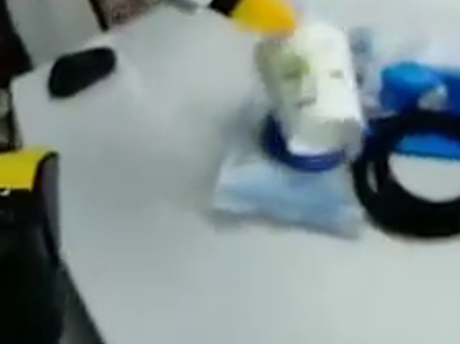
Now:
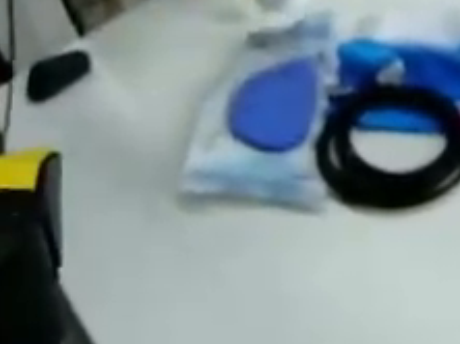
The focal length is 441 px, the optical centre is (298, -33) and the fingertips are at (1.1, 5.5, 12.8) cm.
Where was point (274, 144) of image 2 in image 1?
[310, 164]
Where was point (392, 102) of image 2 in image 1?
[433, 128]
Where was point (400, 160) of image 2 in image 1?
[439, 188]
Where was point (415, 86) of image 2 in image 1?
[457, 113]
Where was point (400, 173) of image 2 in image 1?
[439, 201]
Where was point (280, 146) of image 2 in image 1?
[316, 167]
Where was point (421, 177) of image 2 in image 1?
[459, 207]
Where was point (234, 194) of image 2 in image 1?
[265, 213]
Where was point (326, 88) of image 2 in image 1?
[366, 110]
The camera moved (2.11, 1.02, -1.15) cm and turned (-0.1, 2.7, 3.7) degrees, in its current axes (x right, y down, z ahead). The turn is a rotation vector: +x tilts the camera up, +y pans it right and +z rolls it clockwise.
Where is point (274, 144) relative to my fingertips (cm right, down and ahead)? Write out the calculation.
In image 1: (310, 164)
Lens distortion: too large to triangulate
Depth by eye ≈ 30.9 cm
Right of the camera ≈ -1.8 cm
Down from the camera ≈ 13.1 cm
From the fingertips = (right, down, depth) − fingertips = (-1.8, 13.1, 30.9) − (1.1, 5.5, 12.8) = (-2.9, 7.6, 18.1) cm
Between the fingers? no
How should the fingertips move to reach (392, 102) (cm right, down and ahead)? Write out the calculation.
In image 1: (433, 128)
Lens distortion: too large to triangulate
Depth by eye ≈ 31.5 cm
Right of the camera ≈ 7.1 cm
Down from the camera ≈ 10.1 cm
From the fingertips = (right, down, depth) − fingertips = (7.1, 10.1, 31.5) − (1.1, 5.5, 12.8) = (6.0, 4.6, 18.7) cm
Between the fingers? no
